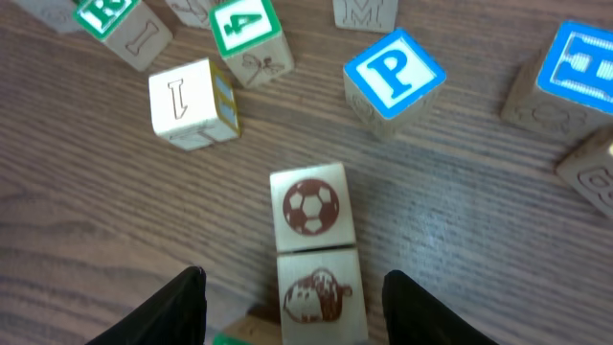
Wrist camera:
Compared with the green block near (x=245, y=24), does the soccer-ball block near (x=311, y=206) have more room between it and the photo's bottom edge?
no

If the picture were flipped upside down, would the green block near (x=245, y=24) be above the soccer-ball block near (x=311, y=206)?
no

